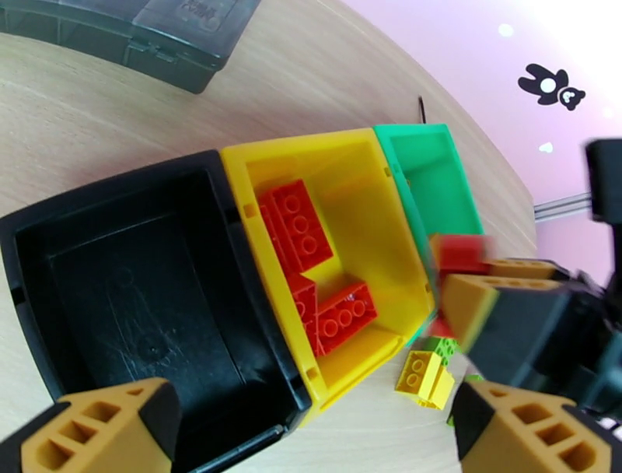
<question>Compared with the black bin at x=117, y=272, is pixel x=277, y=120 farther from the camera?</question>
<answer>Yes.</answer>
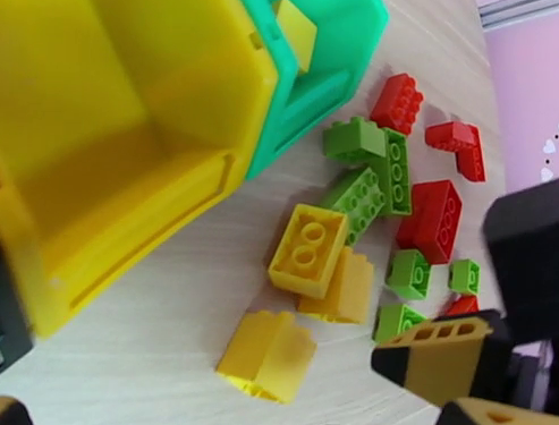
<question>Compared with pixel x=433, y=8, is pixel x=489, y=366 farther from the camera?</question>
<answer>No.</answer>
